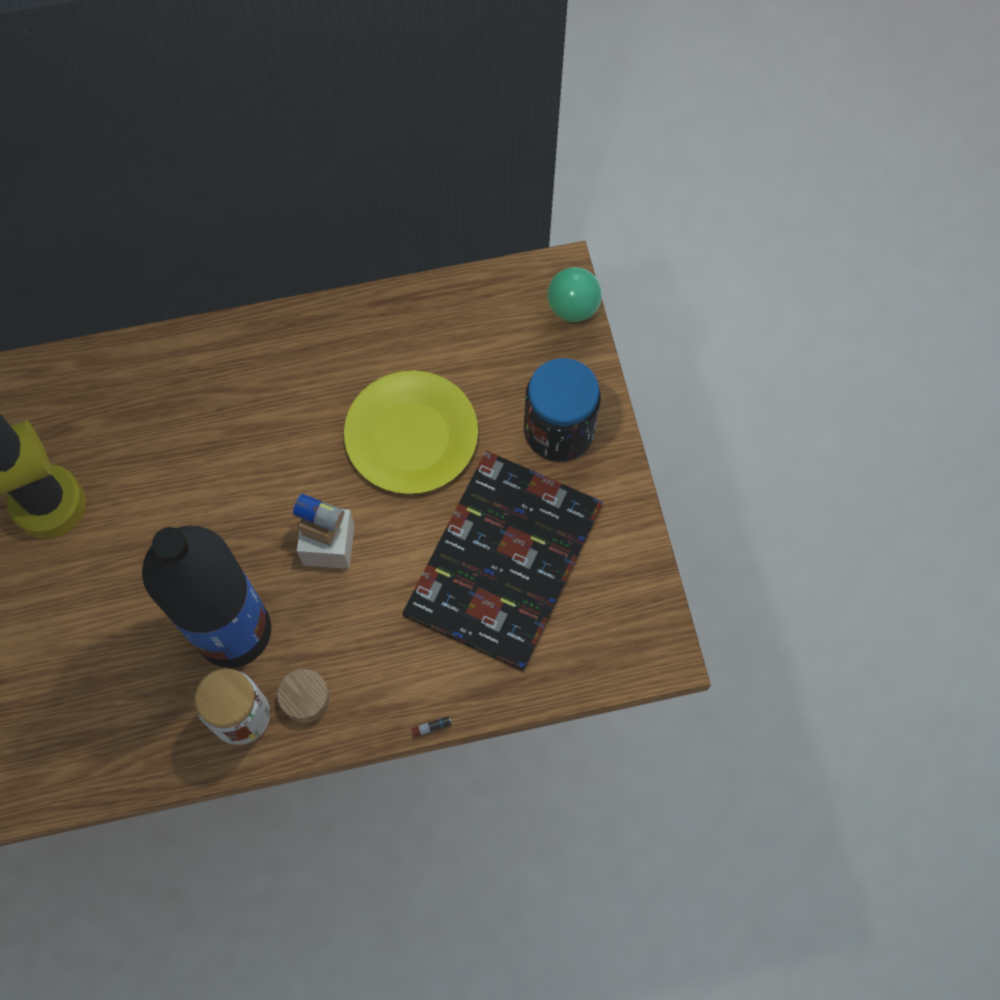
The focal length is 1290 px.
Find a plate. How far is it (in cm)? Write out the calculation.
Location: (411, 432)
Edge pixels: (344, 432), (477, 432)
Span in pixels = 477 − 344 = 133 px
Actual span ≈ 15.8 cm
Depth = focal length × actual span ÷ span in pixels = 1290 × 15.8 ÷ 133 = 153.2 cm
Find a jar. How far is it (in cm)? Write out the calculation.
Location: (561, 409)
Edge pixels: (525, 404), (597, 416)
Span in pixels = √((597 − 525)² + (416 − 404)²) = 73 px
Actual span ≈ 8.2 cm
Depth = focal length × actual span ÷ span in pixels = 1290 × 8.2 ÷ 73 = 144.9 cm
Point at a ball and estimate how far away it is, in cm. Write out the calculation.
Location: (574, 294)
Edge pixels: (547, 294), (601, 294)
Span in pixels = 601 − 547 = 54 px
Actual span ≈ 6.5 cm
Depth = focal length × actual span ÷ span in pixels = 1290 × 6.5 ÷ 54 = 155.3 cm
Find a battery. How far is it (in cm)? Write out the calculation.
Location: (318, 512)
Edge pixels: (295, 503), (341, 522)
Span in pixels = √((341 − 295)² + (522 − 503)²) = 50 px
Actual span ≈ 5.5 cm
Depth = focal length × actual span ÷ span in pixels = 1290 × 5.5 ÷ 50 = 141.9 cm
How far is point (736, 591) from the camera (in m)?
2.351
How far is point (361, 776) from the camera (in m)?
2.231
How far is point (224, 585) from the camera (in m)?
1.245
